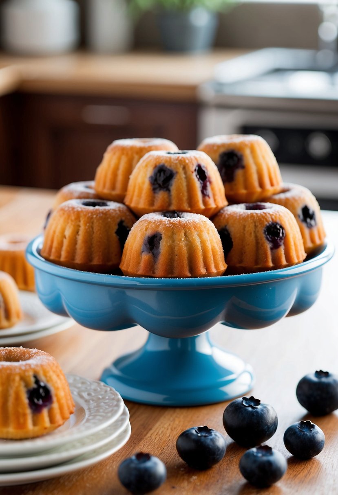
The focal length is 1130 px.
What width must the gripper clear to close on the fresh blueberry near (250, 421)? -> That'd be about 2.3cm.
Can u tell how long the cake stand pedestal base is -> 7.7cm.
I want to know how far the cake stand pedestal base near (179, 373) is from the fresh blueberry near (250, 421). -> 7.5cm
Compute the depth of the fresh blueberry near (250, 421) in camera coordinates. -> The fresh blueberry near (250, 421) sits about 51.5cm away.
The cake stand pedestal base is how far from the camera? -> Approximately 58.2cm.
